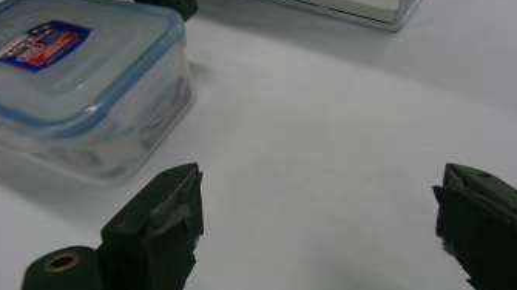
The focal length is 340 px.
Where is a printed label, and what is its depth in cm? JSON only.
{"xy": [40, 47], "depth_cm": 16.4}
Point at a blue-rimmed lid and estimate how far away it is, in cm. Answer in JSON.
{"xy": [64, 47], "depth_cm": 16.3}
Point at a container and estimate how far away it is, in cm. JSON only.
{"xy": [79, 94], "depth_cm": 14.2}
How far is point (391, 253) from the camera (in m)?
0.145
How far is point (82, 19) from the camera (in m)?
0.176
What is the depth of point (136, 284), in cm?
6.8
